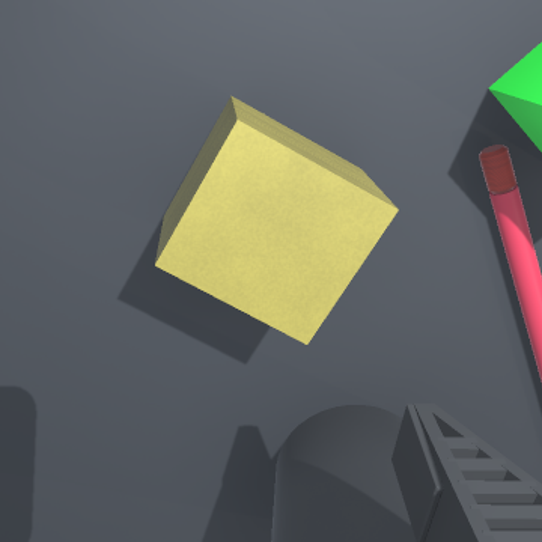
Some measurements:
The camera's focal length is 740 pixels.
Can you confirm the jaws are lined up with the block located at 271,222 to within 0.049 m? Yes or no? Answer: yes
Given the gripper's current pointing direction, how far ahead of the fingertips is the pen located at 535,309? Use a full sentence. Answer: The forward offset of the pen located at 535,309 from the gripper's fingertips along the gripper's pointing direction is 0.074 m.
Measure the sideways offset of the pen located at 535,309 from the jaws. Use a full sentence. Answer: The lateral offset of the pen located at 535,309 from the gripper fingertips is 0.109 m to the right.
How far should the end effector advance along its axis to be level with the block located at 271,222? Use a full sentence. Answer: Looking down the gripper's axis, the fingertips are behind the block located at 271,222 by 0.052 m.
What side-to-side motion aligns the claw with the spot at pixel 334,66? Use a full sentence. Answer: Centering the tool tip on the spot at pixel 334,66 calls for a sideways translation of 0.047 m to the right.
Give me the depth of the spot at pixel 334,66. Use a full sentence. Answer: The spot at pixel 334,66 is at a depth of 0.204 m.
